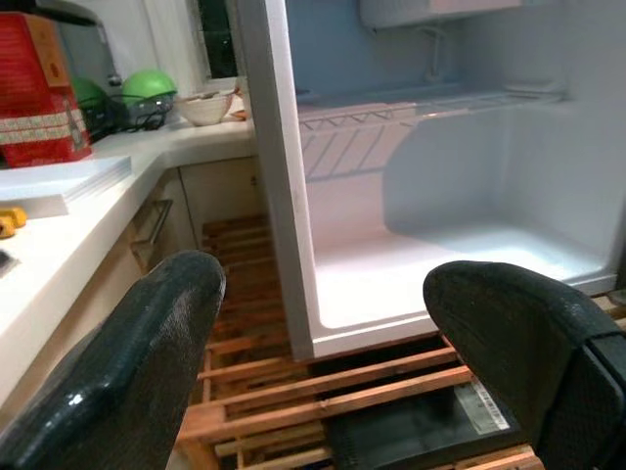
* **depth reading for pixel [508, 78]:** 0.551 metres
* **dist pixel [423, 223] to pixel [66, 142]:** 0.613 metres
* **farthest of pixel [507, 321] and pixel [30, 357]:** Pixel [30, 357]
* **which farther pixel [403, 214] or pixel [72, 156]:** Pixel [72, 156]
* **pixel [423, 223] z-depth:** 0.592 metres
